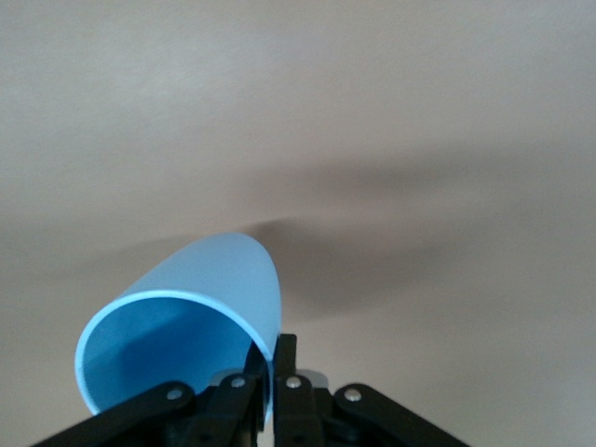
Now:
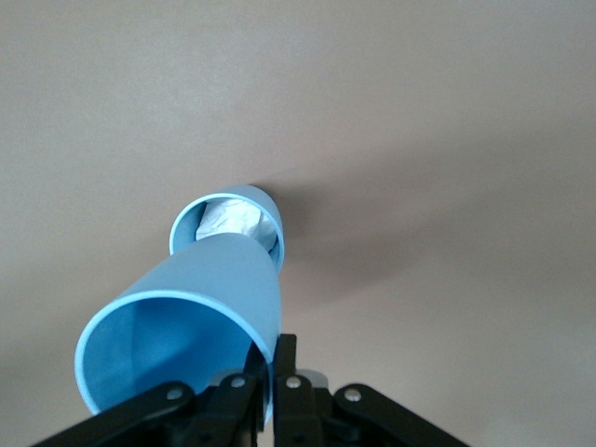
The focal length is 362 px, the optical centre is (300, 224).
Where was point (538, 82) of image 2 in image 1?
[327, 256]
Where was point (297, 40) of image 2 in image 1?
[58, 159]
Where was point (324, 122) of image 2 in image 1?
[86, 250]
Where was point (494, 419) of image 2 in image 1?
out of view
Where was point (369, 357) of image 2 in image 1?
out of view
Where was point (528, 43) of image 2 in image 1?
[319, 215]
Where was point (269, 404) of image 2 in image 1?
on the gripper
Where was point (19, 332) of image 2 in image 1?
out of view
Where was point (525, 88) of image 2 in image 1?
[313, 259]
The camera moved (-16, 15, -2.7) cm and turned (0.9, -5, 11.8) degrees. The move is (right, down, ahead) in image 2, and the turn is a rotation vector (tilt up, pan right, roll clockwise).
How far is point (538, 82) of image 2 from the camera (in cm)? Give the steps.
Match in image 1: (327, 256)
Lens distortion: small
With the camera's turn undone = (327, 256) rotated by (-0.9, 5, -11.8) degrees = (366, 253)
Disparity in x = 366 - 538 = -172 px
Pixels from centre = 366 - 300 = 66 px
Depth = (focal length * move right - pixels from centre * move ahead) / disparity = (362 * (-16) - 66 * (-2.7)) / (-172) = (-5792 - (-178.2)) / (-172) = -5613.8 / (-172) = 32.6 cm
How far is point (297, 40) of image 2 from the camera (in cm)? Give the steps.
Match in image 1: (58, 159)
Lens distortion: small
With the camera's turn undone = (58, 159) rotated by (-0.9, 5, -11.8) degrees = (94, 213)
Disparity in x = 94 - 297 = -203 px
Pixels from centre = 94 - 300 = -206 px
Depth = (focal length * move right - pixels from centre * move ahead) / disparity = (362 * (-16) - (-206) * (-2.7)) / (-203) = (-5792 - 556.2) / (-203) = -6348.2 / (-203) = 31.3 cm
